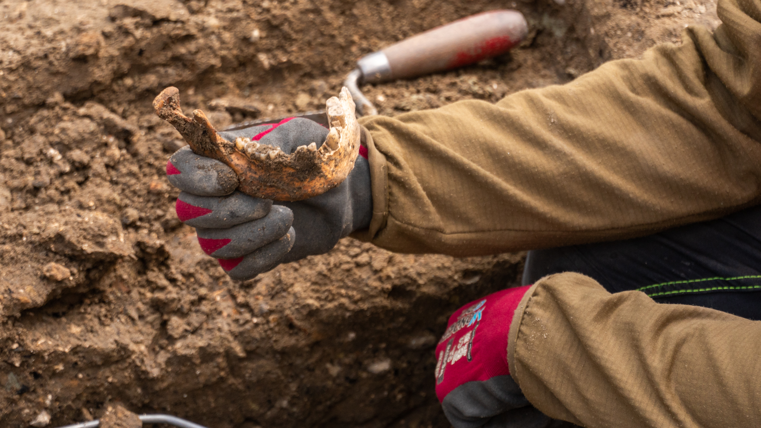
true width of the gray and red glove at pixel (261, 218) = 0.11 m
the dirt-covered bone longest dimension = 0.11 m
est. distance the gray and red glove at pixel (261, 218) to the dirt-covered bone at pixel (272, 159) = 0.04 m
